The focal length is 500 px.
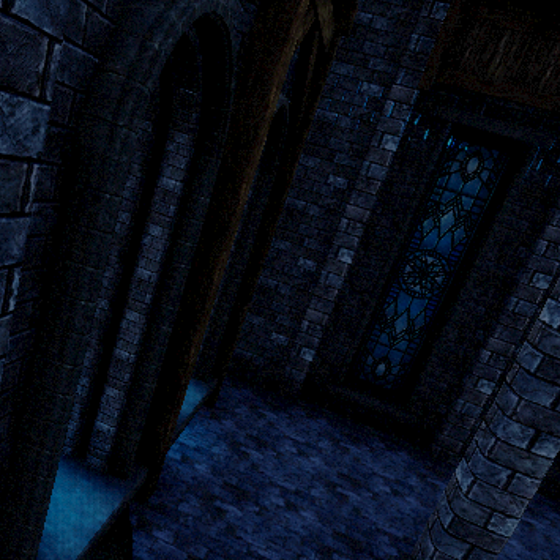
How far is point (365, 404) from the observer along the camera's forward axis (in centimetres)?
969

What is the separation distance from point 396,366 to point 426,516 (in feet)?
9.96

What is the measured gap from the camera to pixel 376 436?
9.60 m

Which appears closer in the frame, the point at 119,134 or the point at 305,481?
the point at 119,134

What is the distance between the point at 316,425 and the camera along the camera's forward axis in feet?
30.0

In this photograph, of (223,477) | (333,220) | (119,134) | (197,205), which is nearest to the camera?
(119,134)

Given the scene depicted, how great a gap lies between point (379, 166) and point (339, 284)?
2067 millimetres

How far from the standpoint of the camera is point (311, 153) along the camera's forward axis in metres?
9.18

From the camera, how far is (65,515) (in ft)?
13.1

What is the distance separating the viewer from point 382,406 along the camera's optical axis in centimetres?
966

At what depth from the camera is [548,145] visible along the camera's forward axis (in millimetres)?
8779

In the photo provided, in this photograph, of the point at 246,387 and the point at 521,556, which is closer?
the point at 521,556

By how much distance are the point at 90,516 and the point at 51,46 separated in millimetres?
3781

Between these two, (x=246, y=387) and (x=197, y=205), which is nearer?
(x=197, y=205)

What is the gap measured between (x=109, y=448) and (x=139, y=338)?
3.95 feet

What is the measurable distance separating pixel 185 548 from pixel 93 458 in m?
1.43

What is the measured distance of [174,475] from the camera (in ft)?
20.2

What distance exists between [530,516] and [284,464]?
4.32 m

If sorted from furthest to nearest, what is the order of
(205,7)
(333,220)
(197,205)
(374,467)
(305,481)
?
1. (333,220)
2. (374,467)
3. (305,481)
4. (197,205)
5. (205,7)

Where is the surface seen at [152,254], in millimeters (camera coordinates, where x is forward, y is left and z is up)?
(4253, 1109, 209)

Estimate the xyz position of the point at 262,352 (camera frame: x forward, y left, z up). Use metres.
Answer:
(9.78, 0.38, -1.43)

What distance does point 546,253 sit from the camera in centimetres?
887

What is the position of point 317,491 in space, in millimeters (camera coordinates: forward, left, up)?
(7048, -511, -3000)
